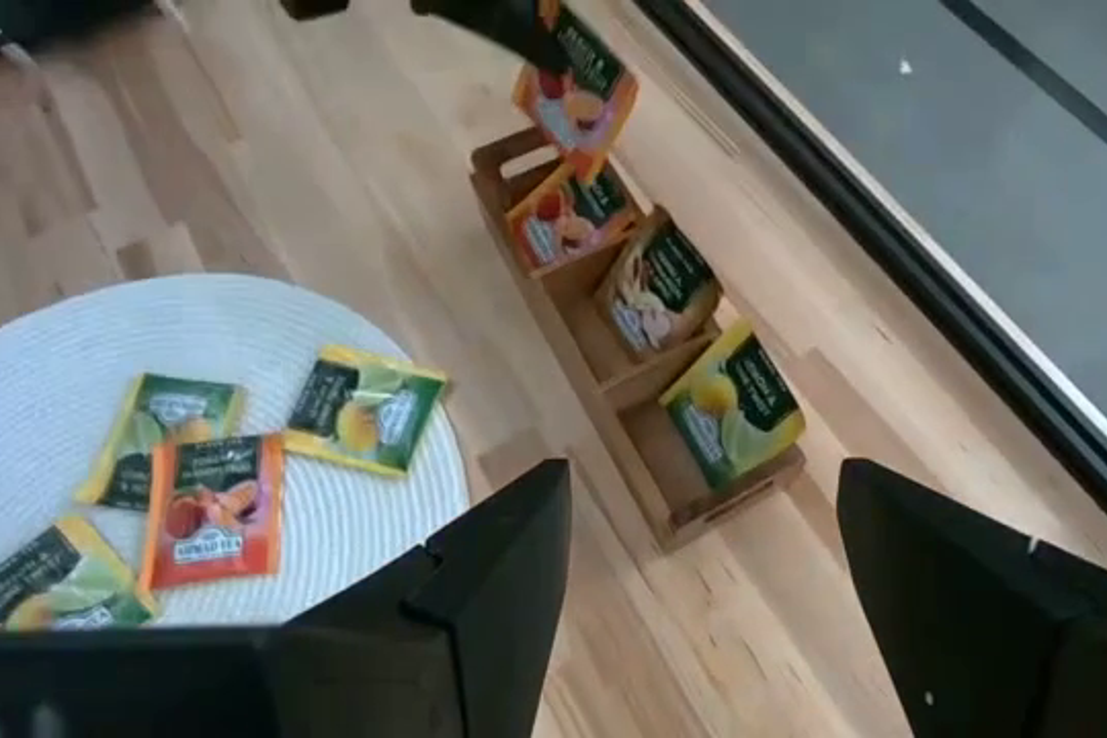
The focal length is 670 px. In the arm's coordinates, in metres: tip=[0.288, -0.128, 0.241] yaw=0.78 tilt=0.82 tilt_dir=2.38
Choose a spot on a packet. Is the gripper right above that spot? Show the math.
Packet: pixel (216, 490)
Going straight down, the gripper lands at: (692, 631)
Error right in the image ~ -0.253 m
Error up in the image ~ 0.067 m
Image right, in the arm's axes = (cos(yaw), sin(yaw)) = (cos(0.78), sin(0.78)) = (0.711, 0.703)
Image up, in the arm's axes = (-sin(yaw), cos(yaw)) = (-0.703, 0.711)
Move = error right * image right + error up * image up = -0.253 * (0.711, 0.703) + 0.067 * (-0.703, 0.711) = (-0.227, -0.130) m
New position = tip + move = (0.288, -0.128) + (-0.227, -0.130) = (0.061, -0.258) m
Distance to move = sqrt((-0.227)**2 + (-0.130)**2) = 0.262 m
Lined up (within 0.02 m)? 0.262 >= 0.02, so no
